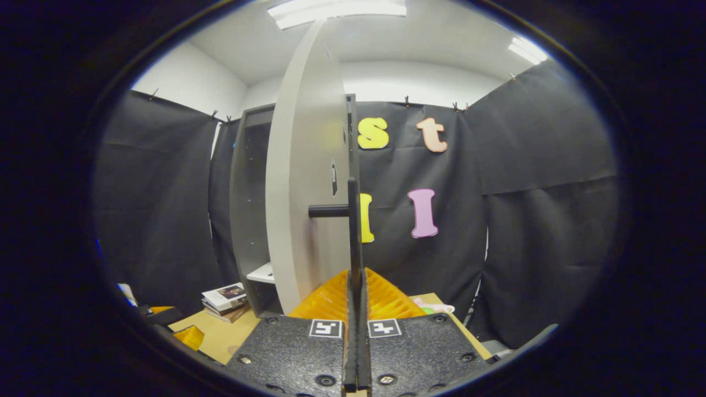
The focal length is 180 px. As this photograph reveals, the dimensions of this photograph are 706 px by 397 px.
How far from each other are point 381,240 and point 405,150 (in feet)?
2.162

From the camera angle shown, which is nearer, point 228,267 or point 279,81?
point 228,267

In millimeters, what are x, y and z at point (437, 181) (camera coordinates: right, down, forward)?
(515, -150, 1007)

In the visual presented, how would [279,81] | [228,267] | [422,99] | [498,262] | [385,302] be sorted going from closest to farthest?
[385,302] → [498,262] → [228,267] → [422,99] → [279,81]

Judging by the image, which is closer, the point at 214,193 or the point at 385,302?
the point at 385,302

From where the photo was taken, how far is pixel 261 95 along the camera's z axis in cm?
145.6

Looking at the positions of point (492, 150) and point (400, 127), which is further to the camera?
point (400, 127)

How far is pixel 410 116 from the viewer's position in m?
1.089

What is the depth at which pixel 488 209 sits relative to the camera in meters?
0.903

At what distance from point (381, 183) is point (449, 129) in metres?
0.689

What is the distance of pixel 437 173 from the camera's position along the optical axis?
1011 mm

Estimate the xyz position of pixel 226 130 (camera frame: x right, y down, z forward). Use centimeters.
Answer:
(-100.3, -64.4, 102.0)

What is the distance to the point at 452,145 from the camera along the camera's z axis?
1012mm

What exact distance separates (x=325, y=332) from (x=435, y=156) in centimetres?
118.5

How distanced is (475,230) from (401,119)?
993mm

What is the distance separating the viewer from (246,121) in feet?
1.565

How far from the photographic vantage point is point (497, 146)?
761mm

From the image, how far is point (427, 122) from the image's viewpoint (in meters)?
1.054

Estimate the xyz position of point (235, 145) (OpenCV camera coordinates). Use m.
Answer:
(-0.392, -0.213, 0.466)

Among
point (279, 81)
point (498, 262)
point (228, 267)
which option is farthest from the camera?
point (279, 81)

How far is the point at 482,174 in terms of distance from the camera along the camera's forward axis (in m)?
0.931

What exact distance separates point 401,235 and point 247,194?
33.26 inches

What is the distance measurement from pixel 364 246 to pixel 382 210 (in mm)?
268
